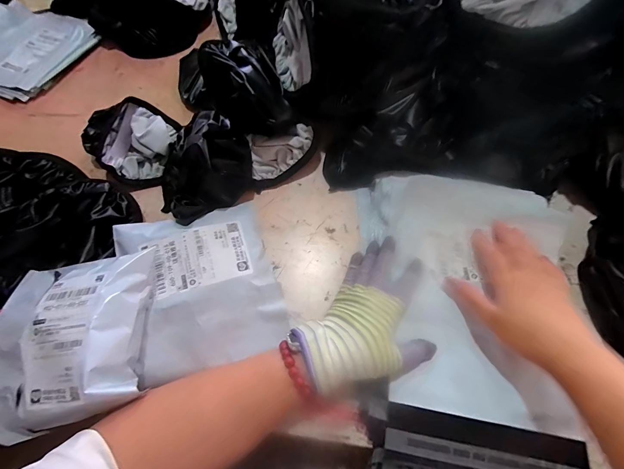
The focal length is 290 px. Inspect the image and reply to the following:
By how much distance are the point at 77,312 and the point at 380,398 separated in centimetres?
32.6

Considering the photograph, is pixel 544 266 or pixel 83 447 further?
pixel 544 266

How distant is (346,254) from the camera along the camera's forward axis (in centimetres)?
41.0

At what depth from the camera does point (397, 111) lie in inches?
15.38

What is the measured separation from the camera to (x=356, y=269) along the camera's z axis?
383 millimetres

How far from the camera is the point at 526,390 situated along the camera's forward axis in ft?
1.06

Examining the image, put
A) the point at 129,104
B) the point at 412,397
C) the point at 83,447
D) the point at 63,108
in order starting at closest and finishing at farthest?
1. the point at 83,447
2. the point at 412,397
3. the point at 129,104
4. the point at 63,108

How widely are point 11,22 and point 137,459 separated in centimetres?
90.2

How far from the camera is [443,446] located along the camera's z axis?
30.9 cm

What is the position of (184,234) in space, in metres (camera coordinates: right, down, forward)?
(-0.158, 0.000, 0.367)

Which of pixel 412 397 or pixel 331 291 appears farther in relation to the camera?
pixel 331 291

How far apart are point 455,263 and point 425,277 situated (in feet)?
0.15

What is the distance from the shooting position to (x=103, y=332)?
0.29 metres

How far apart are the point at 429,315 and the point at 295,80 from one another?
367 millimetres

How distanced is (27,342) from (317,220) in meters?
0.35

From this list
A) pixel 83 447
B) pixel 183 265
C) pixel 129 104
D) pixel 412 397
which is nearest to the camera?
pixel 83 447

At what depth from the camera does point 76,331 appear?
283 millimetres

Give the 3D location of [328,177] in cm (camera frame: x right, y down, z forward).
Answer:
(2.7, -8.9, 46.1)

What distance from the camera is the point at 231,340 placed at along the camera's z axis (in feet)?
1.15

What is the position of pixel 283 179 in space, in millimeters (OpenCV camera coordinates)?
(-44, -85, 460)

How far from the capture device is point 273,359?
31.1cm

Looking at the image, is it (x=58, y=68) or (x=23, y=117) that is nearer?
(x=23, y=117)

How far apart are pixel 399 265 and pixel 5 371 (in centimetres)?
45.0
